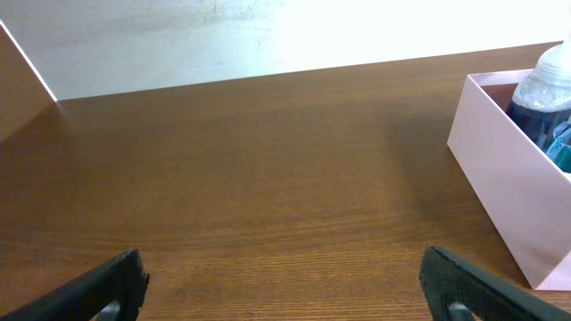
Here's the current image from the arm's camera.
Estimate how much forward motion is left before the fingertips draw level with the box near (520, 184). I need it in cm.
12.6

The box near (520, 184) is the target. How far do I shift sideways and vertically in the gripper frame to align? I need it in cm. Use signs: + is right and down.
[18.6, 4.4]

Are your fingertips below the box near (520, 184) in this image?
yes

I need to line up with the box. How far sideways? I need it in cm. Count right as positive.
18.6

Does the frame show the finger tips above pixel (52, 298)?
yes

